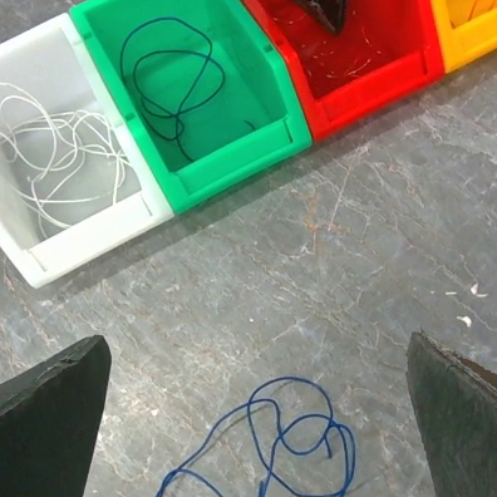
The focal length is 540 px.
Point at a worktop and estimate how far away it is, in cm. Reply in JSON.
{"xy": [434, 295], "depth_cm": 39.9}
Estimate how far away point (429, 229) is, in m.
0.418
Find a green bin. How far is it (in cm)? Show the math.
Location: (245, 170)
Endpoints: (120, 114), (266, 38)
Span in pixels = √((266 − 120)² + (114 − 38)²) = 165 px
Actual span ≈ 12.0 cm
Depth = focal length × actual span / span in pixels = 540 × 12.0 / 165 = 39.3 cm
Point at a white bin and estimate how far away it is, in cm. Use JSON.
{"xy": [108, 245], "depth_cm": 41.0}
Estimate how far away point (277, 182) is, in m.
0.446
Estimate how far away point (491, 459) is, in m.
0.096
